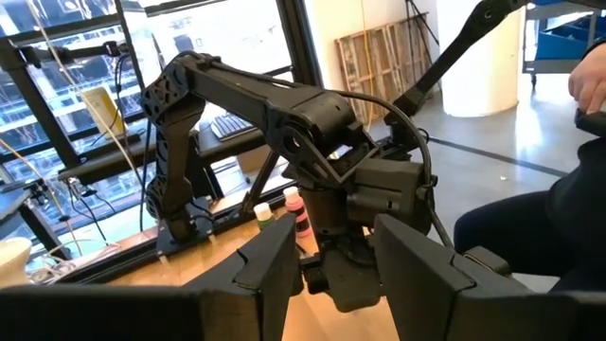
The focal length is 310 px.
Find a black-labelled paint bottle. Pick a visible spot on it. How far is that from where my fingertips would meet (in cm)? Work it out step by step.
Where the fingertips would meet: at (334, 227), depth ≈ 11.0 cm
Black-labelled paint bottle: at (291, 190), depth ≈ 58.2 cm
Forward = object depth - fingertip depth = 58.2 - 11.0 = 47.2 cm
Right of the fingertips ≈ -3.8 cm
Down from the fingertips ≈ 1.4 cm
Total distance = √(forward² + right² + down²) = √(47.2² + (-3.8)² + 1.4²) = 47.4 cm
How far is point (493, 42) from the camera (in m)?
2.972
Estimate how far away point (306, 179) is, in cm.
30.5
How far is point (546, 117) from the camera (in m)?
2.876
